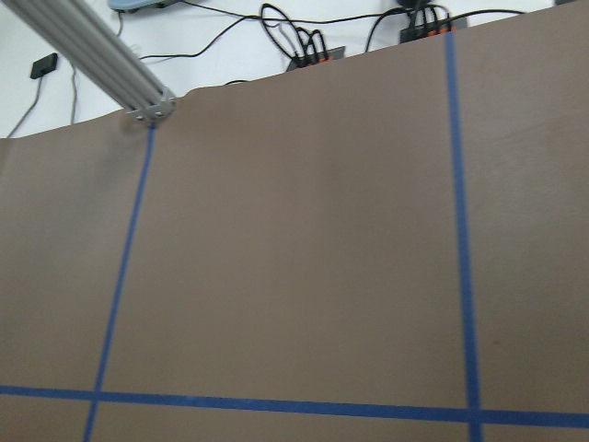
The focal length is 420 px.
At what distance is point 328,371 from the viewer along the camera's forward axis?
0.39 metres

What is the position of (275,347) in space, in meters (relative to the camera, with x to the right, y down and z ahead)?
(-0.019, 0.127, 0.421)

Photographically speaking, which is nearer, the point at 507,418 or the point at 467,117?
the point at 507,418

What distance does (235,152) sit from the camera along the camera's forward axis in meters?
0.54

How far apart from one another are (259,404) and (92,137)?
1.575 ft

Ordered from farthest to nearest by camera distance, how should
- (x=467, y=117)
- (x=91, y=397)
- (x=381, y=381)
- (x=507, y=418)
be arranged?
1. (x=91, y=397)
2. (x=467, y=117)
3. (x=381, y=381)
4. (x=507, y=418)

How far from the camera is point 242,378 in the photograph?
0.42 m

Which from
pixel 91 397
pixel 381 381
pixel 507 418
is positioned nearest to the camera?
pixel 507 418

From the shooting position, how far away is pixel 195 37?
82.6cm

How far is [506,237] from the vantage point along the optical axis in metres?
0.38

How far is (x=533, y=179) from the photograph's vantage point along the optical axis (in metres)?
0.39

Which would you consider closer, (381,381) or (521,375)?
(521,375)

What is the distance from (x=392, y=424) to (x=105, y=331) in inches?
13.56

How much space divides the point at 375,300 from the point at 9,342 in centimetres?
48.5

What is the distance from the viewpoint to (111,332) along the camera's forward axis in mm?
501

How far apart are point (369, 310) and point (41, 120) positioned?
86.4 cm

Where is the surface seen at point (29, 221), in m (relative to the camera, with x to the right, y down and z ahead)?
(-0.397, 0.003, 0.634)

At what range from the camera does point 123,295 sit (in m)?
0.52

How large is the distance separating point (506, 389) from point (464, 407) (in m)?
0.04

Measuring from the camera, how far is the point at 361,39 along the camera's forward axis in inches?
25.96

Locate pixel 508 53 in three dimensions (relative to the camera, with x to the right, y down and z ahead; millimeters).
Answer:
(225, -174, 446)

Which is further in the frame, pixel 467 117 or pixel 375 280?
pixel 467 117

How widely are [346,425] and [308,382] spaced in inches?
1.96
